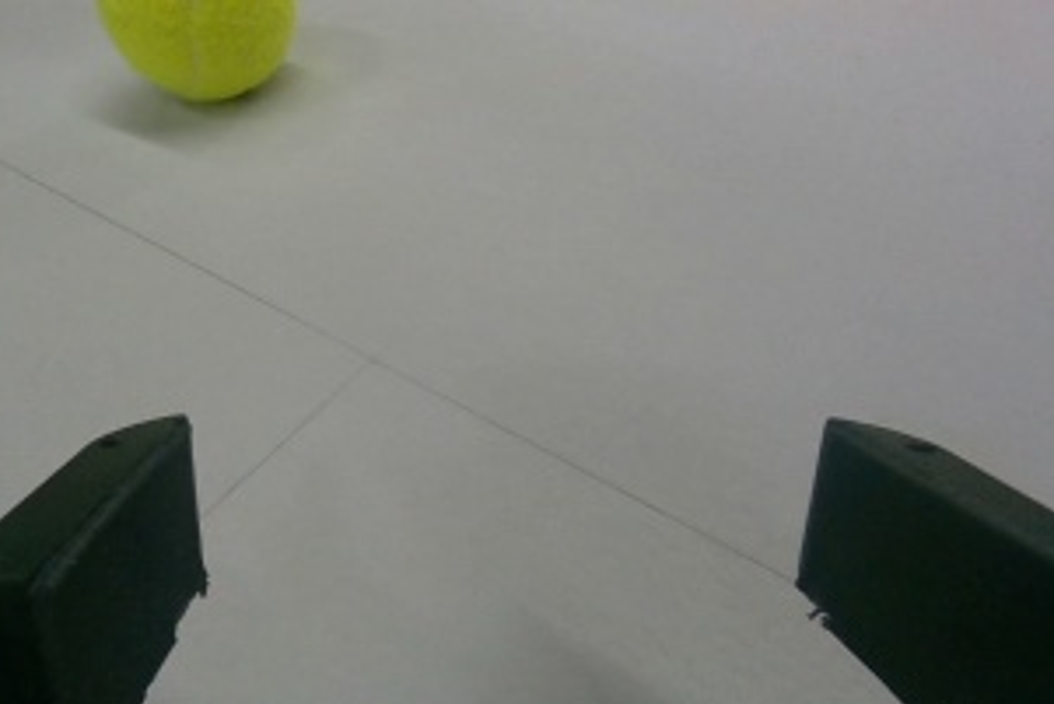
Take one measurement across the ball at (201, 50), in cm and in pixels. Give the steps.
Physical span ≈ 5.5 cm
Edge pixels: (120, 50), (285, 50)
Span in the image = 285 − 120 = 165 px
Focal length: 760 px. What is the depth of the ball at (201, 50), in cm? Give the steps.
Distance = focal length × physical span ÷ span in the image = 760 × 5.5 ÷ 165 = 25.3 cm
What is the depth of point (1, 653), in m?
0.06
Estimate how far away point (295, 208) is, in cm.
23.6
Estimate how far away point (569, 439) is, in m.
0.17
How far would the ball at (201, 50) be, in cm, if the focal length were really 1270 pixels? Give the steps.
Distance = focal length × physical span ÷ span in the image = 1270 × 5.5 ÷ 165 = 42.3 cm
